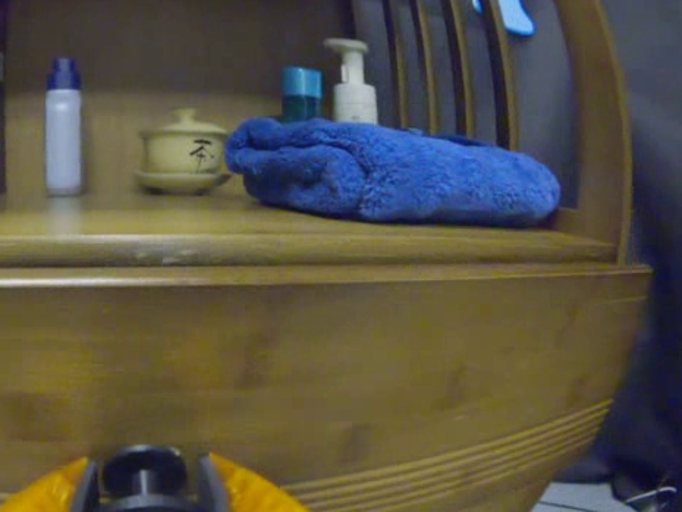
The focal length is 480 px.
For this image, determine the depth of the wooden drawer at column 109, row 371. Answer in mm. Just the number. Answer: 124
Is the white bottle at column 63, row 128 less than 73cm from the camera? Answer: yep
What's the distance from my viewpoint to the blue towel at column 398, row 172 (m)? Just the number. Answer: 0.223
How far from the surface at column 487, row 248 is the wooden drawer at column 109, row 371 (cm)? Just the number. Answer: 16.5
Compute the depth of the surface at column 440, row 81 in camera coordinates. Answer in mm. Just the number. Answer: 429
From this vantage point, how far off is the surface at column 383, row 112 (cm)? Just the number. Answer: 50.4
